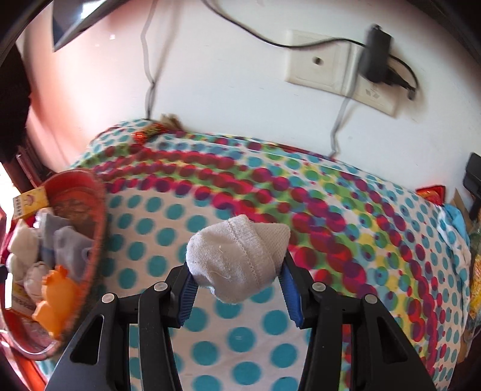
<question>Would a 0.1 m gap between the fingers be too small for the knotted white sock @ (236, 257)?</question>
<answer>no</answer>
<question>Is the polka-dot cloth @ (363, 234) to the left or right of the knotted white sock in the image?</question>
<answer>right</answer>
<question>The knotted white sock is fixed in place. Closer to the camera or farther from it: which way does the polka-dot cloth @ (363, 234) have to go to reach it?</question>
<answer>closer</answer>
